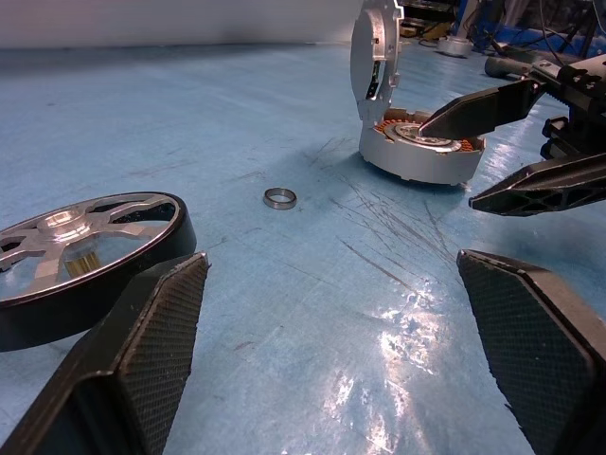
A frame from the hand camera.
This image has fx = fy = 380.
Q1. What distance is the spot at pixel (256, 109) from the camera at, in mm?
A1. 382 millimeters

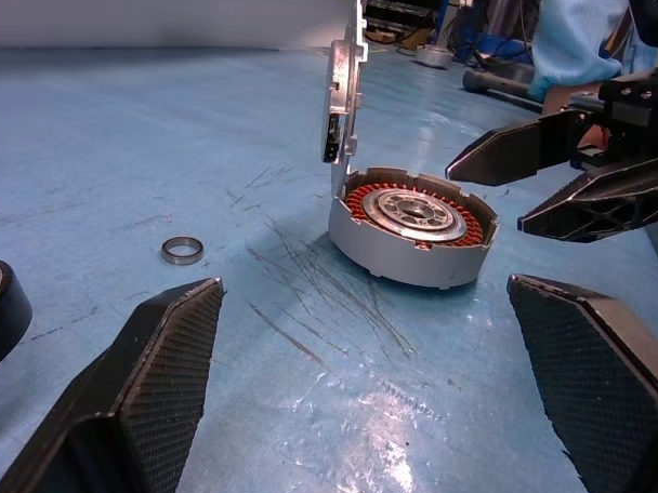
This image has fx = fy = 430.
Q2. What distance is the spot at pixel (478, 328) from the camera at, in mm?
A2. 205 millimeters

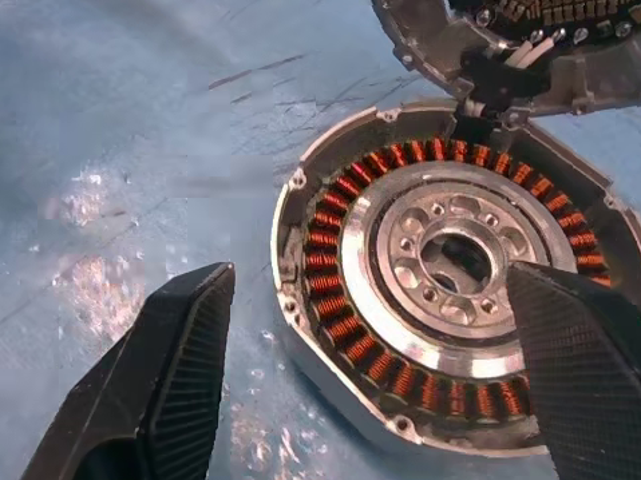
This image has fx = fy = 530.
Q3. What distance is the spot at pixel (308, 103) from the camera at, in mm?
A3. 195 millimeters

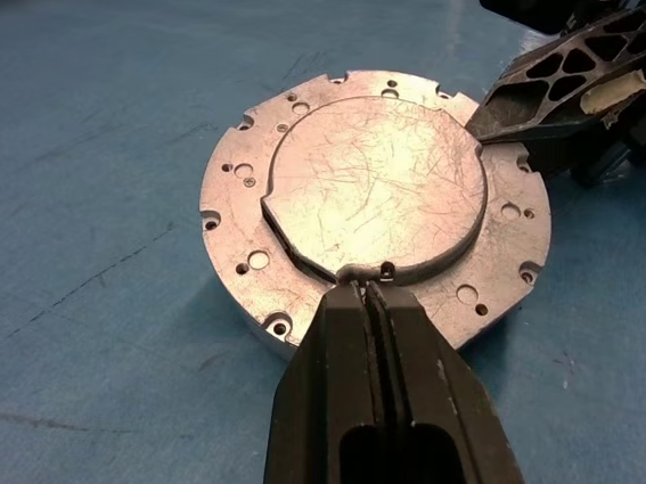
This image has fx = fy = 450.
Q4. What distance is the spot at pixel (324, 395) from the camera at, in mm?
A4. 62 millimeters

